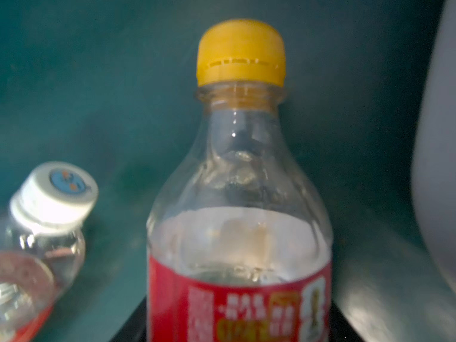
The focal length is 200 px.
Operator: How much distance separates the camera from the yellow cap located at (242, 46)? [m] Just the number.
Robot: 0.065
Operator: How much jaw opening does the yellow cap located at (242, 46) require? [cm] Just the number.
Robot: 1.9
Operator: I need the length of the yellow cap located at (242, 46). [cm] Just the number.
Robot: 3.1
